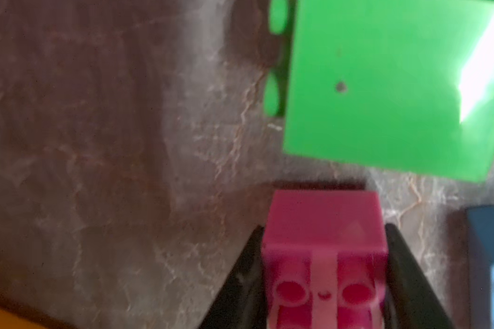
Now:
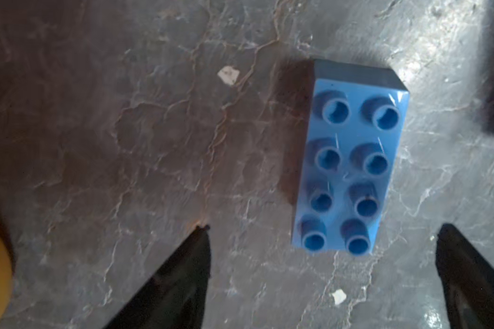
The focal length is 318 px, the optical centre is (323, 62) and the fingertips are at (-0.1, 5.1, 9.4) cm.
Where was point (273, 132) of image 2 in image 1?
[434, 280]
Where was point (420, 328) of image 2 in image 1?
out of view
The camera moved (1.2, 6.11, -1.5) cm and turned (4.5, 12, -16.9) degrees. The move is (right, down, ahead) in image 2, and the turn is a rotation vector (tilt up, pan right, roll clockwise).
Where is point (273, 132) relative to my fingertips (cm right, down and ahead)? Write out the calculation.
In image 1: (434, 280)
Lens distortion: small
Without the rotation = (434, 280) rotated by (-4.5, -12, 16.9) degrees = (296, 326)
Parallax in y = 326 - 132 = 194 px
Pixels from centre = 326 - 62 = 264 px
Depth = (focal length * move down - pixels from centre * move ahead) / parallax = (318 * 6.11 - 264 * (-1.5)) / 194 = (1942.98 - (-396)) / 194 = 2338.98 / 194 = 12.1 cm
Right of the camera ≈ -1.9 cm
Down from the camera ≈ 2.5 cm
From the fingertips = (right, down, depth) - fingertips = (-1.9, 2.5, 12.1) - (-0.1, 5.1, 9.4) = (-1.8, -2.6, 2.7) cm
Would the fingertips close on that exact spot? no
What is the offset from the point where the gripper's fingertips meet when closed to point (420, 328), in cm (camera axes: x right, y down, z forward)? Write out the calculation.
In image 1: out of view, so can't triangulate
Depth ≈ 16.4 cm
Right of the camera ≈ 5.0 cm
Down from the camera ≈ 12.9 cm
From the fingertips = (right, down, depth) - fingertips = (5.0, 12.9, 16.4) - (-0.1, 5.1, 9.4) = (5.1, 7.8, 7.0) cm
Would the fingertips close on that exact spot? no
